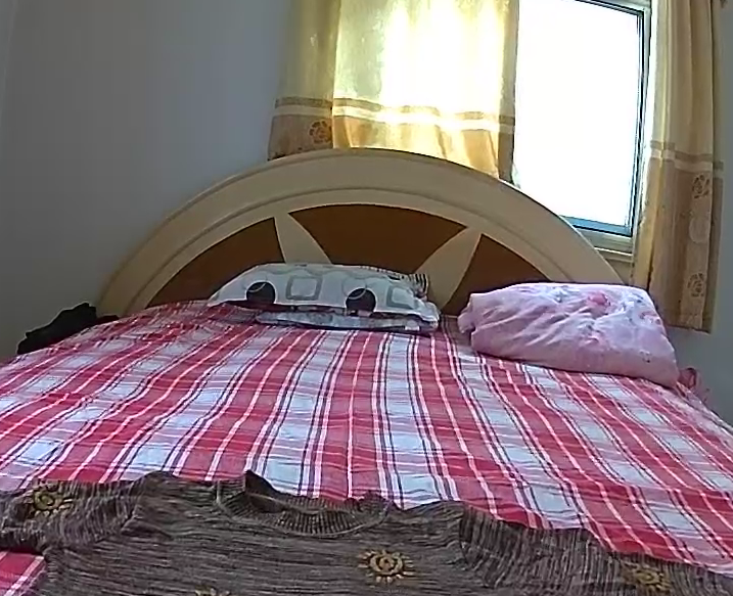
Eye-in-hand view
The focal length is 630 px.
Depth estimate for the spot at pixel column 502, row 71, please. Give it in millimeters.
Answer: 1964 mm, roughly.
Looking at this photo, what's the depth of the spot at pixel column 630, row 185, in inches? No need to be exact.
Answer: Approximately 82 in.
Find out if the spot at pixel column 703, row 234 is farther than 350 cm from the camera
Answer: Nope
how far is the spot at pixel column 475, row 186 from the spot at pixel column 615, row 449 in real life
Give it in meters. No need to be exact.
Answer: Straight line: 1.21 m.
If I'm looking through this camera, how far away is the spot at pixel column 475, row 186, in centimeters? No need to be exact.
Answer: I'd say 198 cm.
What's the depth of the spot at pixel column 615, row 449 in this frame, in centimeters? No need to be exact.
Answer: Somewhere near 91 cm.
